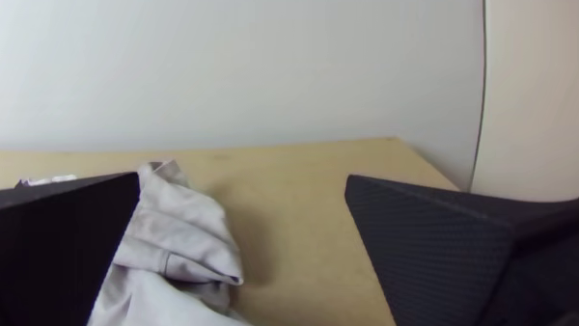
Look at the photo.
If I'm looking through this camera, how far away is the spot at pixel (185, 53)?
20.8 in

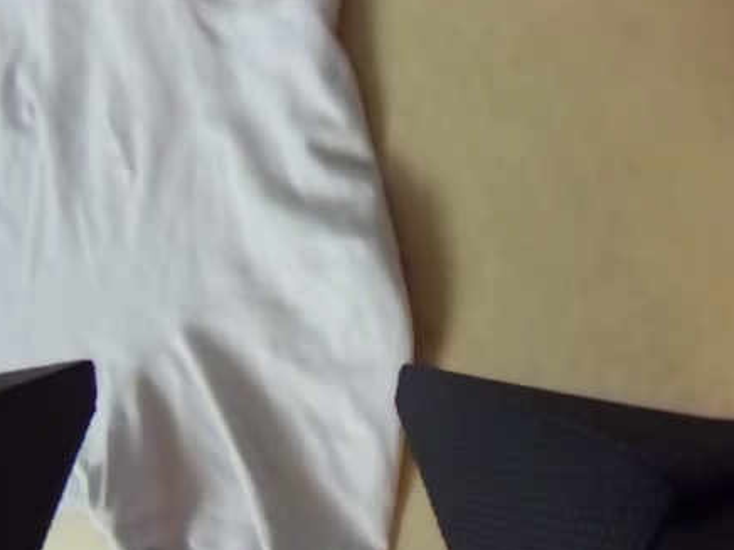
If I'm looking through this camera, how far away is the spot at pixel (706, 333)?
8.2 in

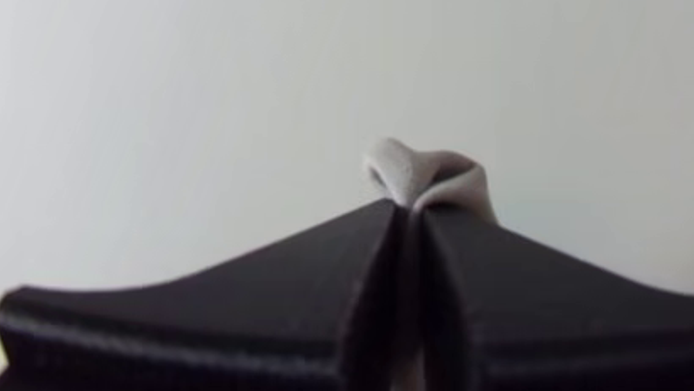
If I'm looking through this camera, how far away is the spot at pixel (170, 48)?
15.5 in

